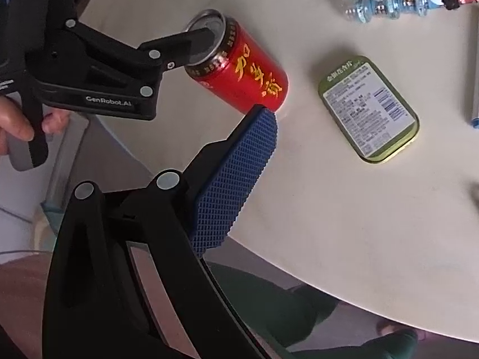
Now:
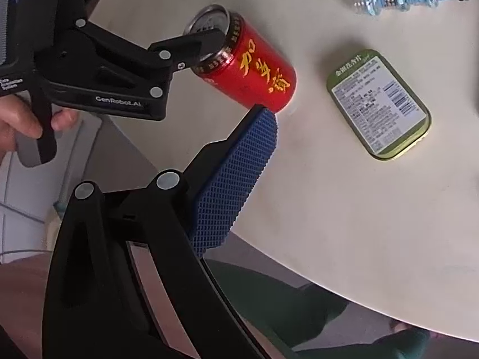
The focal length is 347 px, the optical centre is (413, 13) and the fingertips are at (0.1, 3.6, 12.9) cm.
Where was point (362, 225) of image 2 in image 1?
[353, 226]
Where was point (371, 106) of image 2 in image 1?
[361, 111]
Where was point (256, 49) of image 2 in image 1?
[251, 53]
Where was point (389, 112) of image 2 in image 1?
[379, 117]
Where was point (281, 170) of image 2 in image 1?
[273, 172]
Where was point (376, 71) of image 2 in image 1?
[367, 77]
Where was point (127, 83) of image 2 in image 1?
[118, 83]
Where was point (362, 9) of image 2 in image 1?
[353, 17]
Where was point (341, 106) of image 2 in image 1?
[333, 110]
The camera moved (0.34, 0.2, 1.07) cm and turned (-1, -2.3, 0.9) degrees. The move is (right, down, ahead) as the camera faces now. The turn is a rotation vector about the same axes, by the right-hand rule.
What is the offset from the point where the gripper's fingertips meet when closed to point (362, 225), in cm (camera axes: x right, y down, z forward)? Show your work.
Match in image 1: (353, 226)
Lens distortion: too large to triangulate
Depth ~ 23.9 cm
Right of the camera ~ -4.1 cm
Down from the camera ~ 17.1 cm
From the fingertips = (right, down, depth) - fingertips = (-4.1, 17.1, 23.9) - (0.1, 3.6, 12.9) = (-4.2, 13.5, 11.0) cm
Between the fingers? no
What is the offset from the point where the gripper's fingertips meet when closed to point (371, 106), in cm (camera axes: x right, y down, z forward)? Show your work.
Match in image 1: (361, 111)
Lens distortion: small
Corrected for the turn = (361, 111) rotated by (1, 2.3, -0.9) degrees = (377, 105)
Disparity in x = 377 - 371 = 6 px, too small to triangulate
Depth ~ 27.7 cm
Right of the camera ~ -3.5 cm
Down from the camera ~ 7.7 cm
From the fingertips = (right, down, depth) - fingertips = (-3.5, 7.7, 27.7) - (0.1, 3.6, 12.9) = (-3.6, 4.1, 14.8) cm
Between the fingers? no
